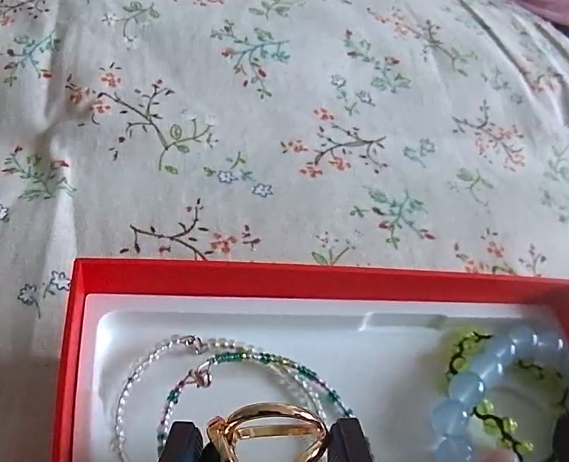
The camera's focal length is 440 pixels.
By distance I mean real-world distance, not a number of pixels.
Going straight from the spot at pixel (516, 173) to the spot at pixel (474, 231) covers 0.08 m.
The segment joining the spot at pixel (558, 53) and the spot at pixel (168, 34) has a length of 0.34 m.
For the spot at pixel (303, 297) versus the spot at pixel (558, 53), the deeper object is the spot at pixel (558, 53).
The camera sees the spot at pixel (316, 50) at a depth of 0.31 m.
